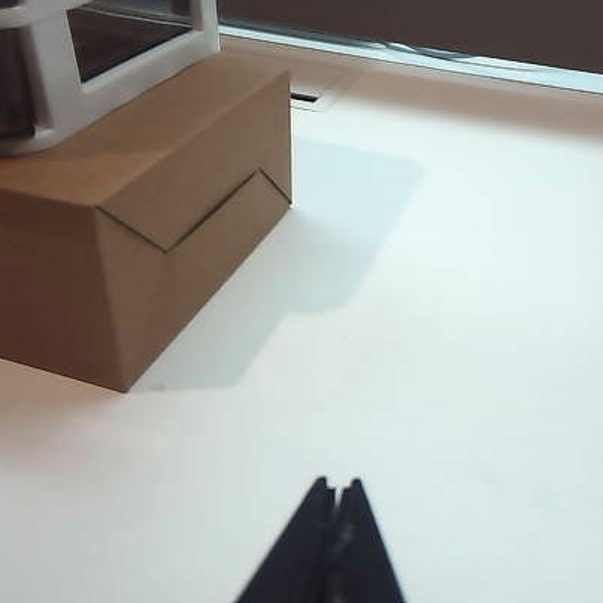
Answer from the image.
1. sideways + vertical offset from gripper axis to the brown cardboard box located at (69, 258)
0.116 m left; 0.054 m down.
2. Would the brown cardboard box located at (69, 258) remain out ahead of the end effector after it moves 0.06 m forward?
Yes.
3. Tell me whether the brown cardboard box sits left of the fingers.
Yes.
